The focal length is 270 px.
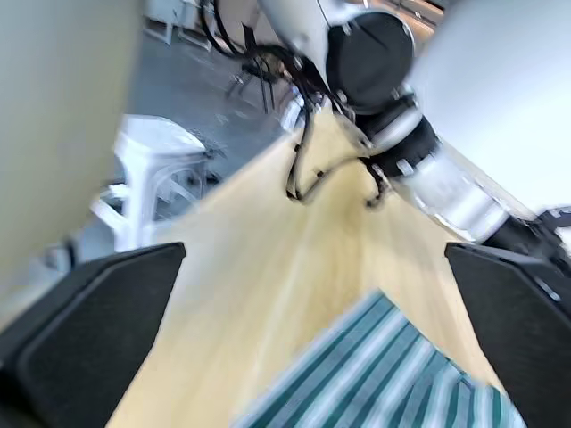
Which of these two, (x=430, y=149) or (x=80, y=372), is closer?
(x=80, y=372)

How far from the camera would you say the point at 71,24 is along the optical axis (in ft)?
0.531

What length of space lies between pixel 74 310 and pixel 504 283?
0.098m

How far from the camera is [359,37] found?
22.7 centimetres

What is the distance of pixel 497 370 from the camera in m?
0.072

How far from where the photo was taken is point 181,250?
94 millimetres

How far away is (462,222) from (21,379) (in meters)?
0.323

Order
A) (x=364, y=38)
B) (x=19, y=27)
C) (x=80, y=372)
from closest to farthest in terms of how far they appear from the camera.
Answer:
1. (x=80, y=372)
2. (x=19, y=27)
3. (x=364, y=38)

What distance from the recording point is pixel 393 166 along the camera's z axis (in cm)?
28.4

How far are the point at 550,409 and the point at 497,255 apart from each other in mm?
36

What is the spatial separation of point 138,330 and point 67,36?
196 millimetres

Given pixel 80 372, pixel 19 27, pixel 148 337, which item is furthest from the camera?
pixel 19 27

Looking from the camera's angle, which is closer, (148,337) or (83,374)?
(83,374)

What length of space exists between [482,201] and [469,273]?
235 millimetres

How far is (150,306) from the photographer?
0.257 ft

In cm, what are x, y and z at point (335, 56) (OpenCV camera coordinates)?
(3.8, -15.0, 23.4)

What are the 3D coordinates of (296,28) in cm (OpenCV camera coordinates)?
(0.4, -16.5, 22.3)

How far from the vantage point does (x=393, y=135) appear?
261mm

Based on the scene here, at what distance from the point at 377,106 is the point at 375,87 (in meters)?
0.021

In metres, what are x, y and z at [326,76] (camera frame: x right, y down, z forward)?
(0.030, -0.136, 0.240)

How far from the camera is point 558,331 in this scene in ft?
0.177

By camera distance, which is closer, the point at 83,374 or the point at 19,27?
the point at 83,374

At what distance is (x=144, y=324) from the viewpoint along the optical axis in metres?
0.077
